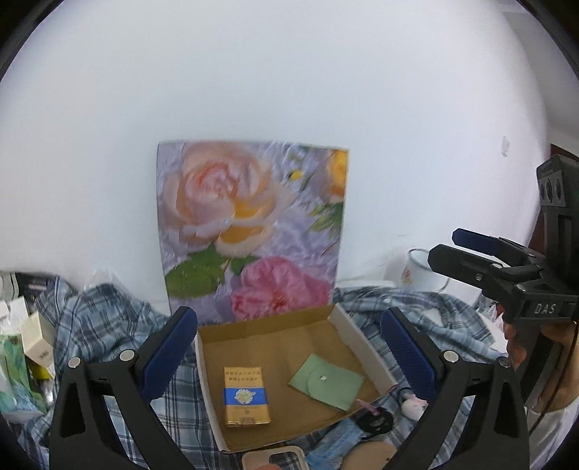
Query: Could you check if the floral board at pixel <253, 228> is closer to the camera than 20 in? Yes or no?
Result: Yes
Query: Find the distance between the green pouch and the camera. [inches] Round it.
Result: 10
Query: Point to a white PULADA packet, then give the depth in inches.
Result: No white PULADA packet in view
